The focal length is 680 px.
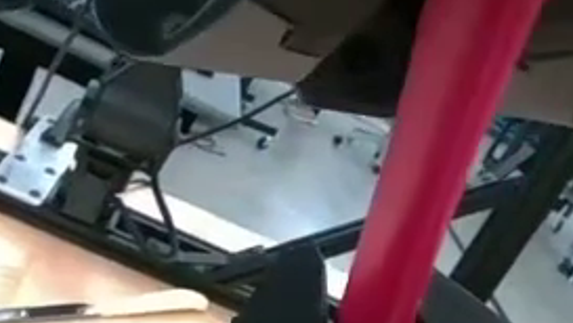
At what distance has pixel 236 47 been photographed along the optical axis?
85mm

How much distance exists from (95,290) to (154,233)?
99mm

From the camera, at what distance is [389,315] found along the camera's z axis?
0.243 ft

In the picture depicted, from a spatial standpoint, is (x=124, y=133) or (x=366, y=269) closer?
(x=366, y=269)

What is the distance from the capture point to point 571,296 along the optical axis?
391.9 centimetres

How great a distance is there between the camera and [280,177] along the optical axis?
133.92 inches

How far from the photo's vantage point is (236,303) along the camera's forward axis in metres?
0.623

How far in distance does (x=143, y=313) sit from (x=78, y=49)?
0.443 metres

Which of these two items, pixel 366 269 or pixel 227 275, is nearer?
pixel 366 269

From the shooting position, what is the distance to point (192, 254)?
2.046ft

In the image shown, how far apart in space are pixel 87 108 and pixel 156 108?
62 mm

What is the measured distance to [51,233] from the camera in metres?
0.591

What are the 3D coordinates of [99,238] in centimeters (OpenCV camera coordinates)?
(-16.4, 6.7, 59.9)

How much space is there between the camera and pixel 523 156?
0.600m

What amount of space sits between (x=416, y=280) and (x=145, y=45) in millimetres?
49

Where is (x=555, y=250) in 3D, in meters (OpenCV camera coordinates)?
(1.829, 0.607, 4.631)

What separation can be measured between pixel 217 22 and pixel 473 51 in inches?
1.29

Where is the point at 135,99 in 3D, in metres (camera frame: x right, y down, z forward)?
(-0.128, -0.052, 0.575)

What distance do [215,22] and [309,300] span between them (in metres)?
0.035

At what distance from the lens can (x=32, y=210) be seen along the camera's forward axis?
0.585 meters
